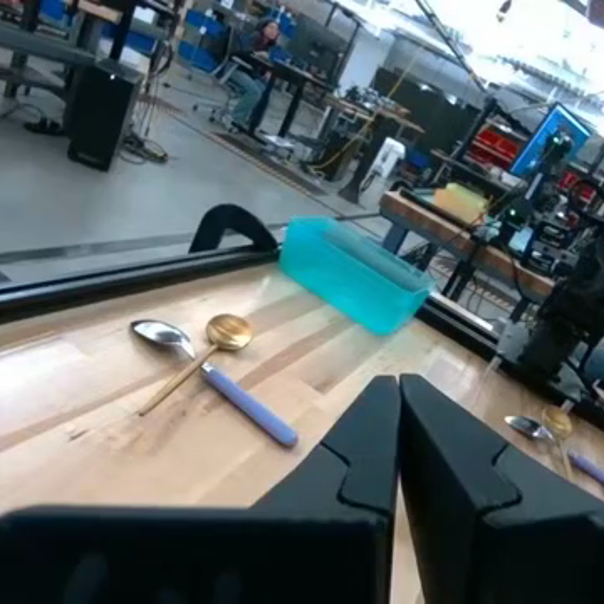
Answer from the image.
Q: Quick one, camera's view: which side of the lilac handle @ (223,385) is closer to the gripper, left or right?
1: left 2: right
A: 2
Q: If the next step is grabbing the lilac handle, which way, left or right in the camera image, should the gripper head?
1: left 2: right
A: 1
